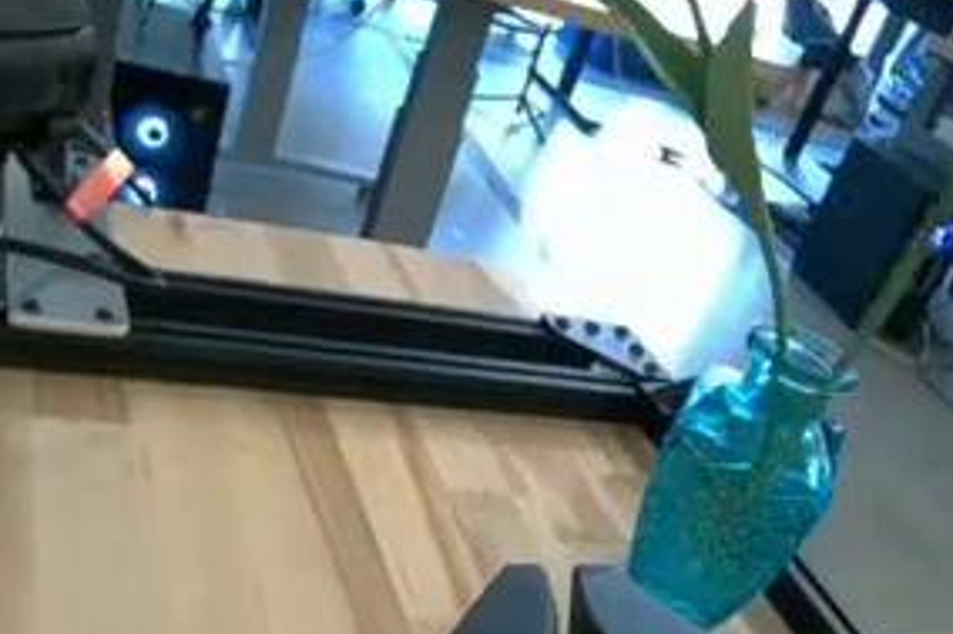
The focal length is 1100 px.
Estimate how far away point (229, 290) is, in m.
0.555
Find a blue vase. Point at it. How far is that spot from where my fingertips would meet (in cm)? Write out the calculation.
Where the fingertips would meet: at (584, 621), depth ≈ 10.9 cm
Blue vase: at (739, 484), depth ≈ 42.4 cm
Forward = object depth − fingertip depth = 42.4 − 10.9 = 31.5 cm
Right of the fingertips ≈ 9.1 cm
Down from the fingertips ≈ 0.1 cm
Straight-line distance = √(forward² + right² + down²) = √(31.5² + 9.1² + 0.1²) = 32.8 cm
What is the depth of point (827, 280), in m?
3.514
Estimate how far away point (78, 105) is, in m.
0.425
